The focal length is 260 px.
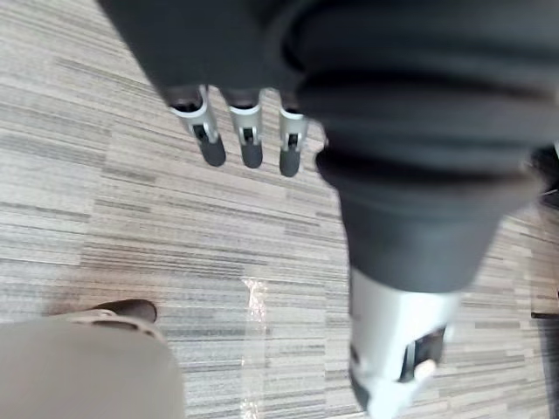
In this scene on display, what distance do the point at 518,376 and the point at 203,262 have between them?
3.961 ft

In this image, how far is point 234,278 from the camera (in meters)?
0.601

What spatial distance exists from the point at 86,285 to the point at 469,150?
611 mm

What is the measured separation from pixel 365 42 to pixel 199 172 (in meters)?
0.604

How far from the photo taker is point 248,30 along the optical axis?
6.6cm

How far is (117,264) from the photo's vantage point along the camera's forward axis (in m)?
0.512

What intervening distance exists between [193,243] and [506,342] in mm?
1154

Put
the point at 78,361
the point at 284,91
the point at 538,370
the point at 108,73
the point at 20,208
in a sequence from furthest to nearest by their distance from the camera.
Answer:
1. the point at 538,370
2. the point at 108,73
3. the point at 20,208
4. the point at 78,361
5. the point at 284,91

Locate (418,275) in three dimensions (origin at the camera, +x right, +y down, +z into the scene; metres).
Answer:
(0.032, 0.014, 0.063)

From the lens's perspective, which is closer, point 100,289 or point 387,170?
point 387,170

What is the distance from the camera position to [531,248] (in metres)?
1.149

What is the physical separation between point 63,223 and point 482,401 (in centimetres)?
126.9

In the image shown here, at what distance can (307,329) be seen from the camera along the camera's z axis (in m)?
0.653

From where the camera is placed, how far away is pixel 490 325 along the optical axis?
0.943 metres

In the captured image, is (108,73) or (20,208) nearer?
(20,208)

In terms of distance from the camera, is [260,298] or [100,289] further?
[260,298]

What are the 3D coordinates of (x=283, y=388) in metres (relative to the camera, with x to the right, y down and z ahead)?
(-0.006, 0.391, 0.604)

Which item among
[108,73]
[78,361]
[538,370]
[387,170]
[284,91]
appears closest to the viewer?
[387,170]

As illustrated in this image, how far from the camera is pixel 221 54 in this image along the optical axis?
7.7 centimetres

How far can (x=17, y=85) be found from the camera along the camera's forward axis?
1.617 ft

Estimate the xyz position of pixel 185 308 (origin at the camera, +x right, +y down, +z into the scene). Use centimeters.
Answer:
(-20.9, 19.0, 54.8)

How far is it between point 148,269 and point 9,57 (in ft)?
1.598

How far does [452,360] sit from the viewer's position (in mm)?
836
